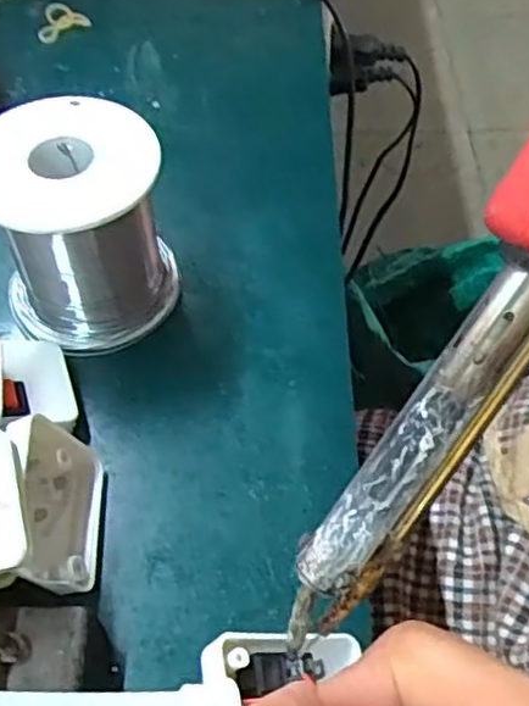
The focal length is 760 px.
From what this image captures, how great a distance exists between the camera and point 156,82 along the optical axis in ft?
1.282

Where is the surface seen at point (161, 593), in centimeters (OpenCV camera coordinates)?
(-3.2, 7.5, 23.7)

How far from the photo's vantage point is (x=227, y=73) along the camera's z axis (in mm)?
402

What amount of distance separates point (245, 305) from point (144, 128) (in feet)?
0.256

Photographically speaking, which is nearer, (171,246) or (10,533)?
(10,533)

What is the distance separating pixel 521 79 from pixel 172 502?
1494 millimetres

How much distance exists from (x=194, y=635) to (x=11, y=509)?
6.9 cm

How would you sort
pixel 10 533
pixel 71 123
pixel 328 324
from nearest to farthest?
pixel 10 533, pixel 71 123, pixel 328 324

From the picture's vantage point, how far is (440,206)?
4.690 ft

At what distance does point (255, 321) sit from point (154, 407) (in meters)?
0.054

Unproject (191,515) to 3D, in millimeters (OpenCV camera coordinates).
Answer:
(-24, 54, 253)

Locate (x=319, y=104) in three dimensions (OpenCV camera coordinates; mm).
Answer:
(28, -127, 393)

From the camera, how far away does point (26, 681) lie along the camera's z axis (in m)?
0.201

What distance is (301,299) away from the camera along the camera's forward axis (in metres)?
0.308

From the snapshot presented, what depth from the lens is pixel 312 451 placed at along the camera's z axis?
0.874 feet

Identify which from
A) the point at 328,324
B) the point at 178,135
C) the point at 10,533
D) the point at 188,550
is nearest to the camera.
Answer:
the point at 10,533

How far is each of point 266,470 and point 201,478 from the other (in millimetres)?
22

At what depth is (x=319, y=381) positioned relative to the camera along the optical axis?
0.284 meters

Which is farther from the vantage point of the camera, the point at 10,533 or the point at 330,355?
the point at 330,355

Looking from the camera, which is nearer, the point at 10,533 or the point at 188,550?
the point at 10,533

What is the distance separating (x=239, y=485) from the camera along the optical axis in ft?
0.849

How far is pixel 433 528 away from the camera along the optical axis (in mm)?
361

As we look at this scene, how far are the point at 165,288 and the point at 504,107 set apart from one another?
4.432 ft
